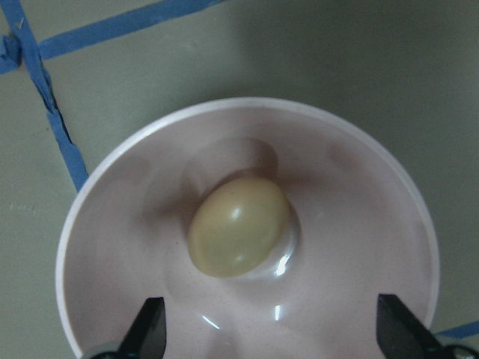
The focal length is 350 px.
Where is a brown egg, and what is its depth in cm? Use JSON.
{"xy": [238, 226], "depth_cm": 16.3}
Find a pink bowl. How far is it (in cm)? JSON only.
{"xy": [111, 195], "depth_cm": 14.3}
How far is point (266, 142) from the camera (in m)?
0.167
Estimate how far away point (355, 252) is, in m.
0.174
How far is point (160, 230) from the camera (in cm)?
18.8
